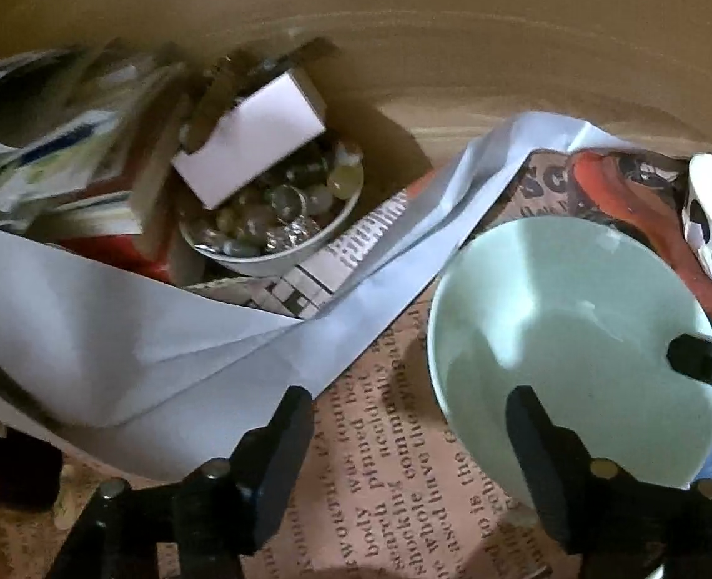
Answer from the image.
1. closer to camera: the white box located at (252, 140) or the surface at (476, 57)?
the white box located at (252, 140)
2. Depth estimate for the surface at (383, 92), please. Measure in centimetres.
22.3 cm
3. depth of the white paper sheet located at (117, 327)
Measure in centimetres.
16.0 cm
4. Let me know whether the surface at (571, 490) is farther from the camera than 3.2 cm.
yes
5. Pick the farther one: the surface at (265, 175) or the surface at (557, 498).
the surface at (265, 175)
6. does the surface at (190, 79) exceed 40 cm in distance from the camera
no
